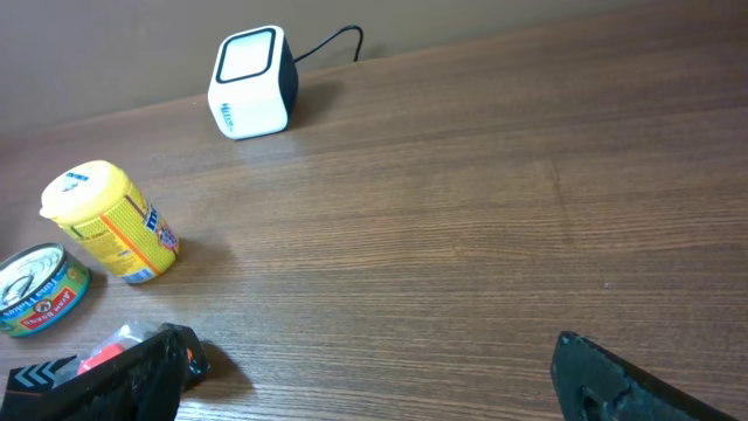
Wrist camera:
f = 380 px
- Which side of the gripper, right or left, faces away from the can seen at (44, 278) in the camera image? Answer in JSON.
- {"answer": "right"}
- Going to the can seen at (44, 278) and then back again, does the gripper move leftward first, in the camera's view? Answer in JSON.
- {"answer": "yes"}
